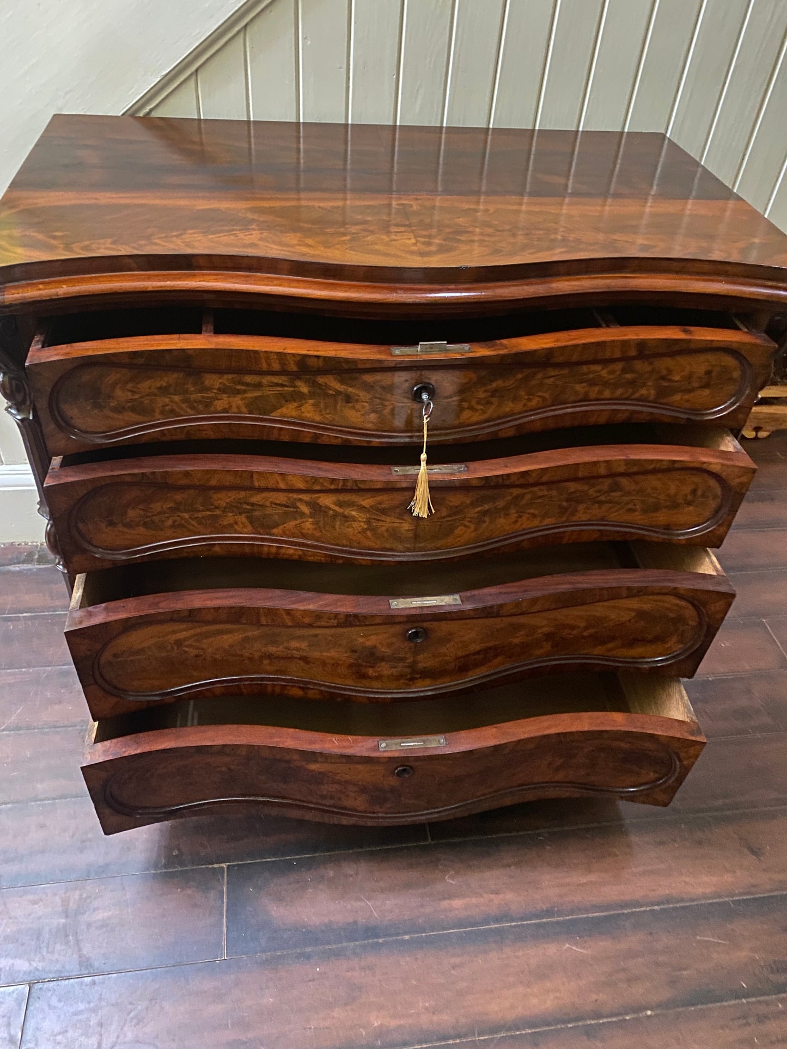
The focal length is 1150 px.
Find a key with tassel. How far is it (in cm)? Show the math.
Pixel: (423, 473)
Endpoints: (421, 516), (426, 386)
Span in pixels = √((426 − 421)² + (516 − 386)²) = 130 px
Real span ≈ 18.0 cm
Depth = focal length × real span ÷ span in pixels = 1150 × 18.0 ÷ 130 = 159.2 cm
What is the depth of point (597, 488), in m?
1.679
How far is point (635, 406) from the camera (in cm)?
163.9
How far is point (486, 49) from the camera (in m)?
2.051
